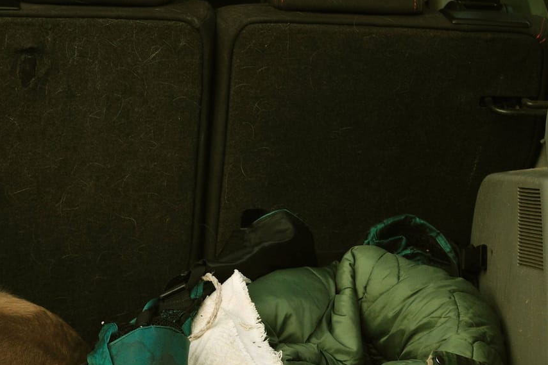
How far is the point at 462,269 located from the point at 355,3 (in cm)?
72

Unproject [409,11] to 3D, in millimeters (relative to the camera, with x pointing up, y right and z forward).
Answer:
(439, 343, 3178)

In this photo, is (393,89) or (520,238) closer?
(520,238)

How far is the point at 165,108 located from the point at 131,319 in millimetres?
577

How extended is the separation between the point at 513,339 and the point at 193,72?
3.40ft

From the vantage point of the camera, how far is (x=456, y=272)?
10.3 feet

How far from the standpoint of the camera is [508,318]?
2777 mm

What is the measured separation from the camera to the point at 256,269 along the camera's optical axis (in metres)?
2.95

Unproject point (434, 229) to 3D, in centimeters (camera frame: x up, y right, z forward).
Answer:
(-12, 41, 322)

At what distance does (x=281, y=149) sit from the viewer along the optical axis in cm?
323

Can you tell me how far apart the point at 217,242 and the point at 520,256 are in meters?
0.91

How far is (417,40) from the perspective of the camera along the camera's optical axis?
10.3 feet

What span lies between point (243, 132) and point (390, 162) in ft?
1.35

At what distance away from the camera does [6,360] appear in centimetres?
293

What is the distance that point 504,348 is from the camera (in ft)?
9.16

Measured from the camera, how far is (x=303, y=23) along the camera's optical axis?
122 inches

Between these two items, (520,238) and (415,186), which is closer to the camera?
(520,238)

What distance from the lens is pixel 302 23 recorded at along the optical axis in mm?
3099

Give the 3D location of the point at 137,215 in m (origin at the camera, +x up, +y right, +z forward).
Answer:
(-0.09, -0.36, 3.20)

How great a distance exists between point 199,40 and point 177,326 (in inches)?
36.1
